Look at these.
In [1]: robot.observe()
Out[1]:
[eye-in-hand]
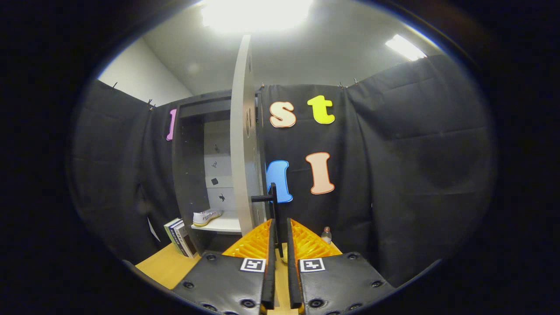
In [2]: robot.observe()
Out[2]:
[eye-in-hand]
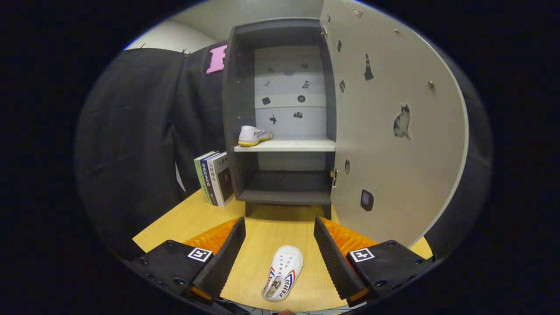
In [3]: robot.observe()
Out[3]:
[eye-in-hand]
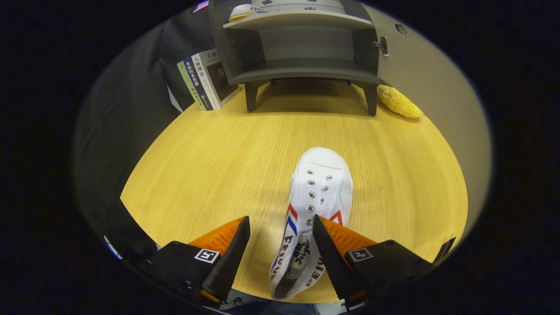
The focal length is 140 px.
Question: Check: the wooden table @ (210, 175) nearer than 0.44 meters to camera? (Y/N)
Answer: Y

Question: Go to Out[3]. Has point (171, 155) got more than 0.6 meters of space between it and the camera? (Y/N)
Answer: N

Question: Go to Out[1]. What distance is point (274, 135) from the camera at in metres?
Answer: 0.853 meters

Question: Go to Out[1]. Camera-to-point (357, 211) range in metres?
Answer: 0.767 meters

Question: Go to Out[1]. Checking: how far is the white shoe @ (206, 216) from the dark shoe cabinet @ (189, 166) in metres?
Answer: 0.269 meters

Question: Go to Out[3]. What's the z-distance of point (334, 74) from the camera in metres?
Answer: 0.210 meters

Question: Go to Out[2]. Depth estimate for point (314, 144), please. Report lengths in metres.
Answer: 0.436 meters

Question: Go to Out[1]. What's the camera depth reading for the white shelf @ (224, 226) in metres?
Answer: 0.503 meters

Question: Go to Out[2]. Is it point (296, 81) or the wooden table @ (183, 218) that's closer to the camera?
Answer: The wooden table @ (183, 218)

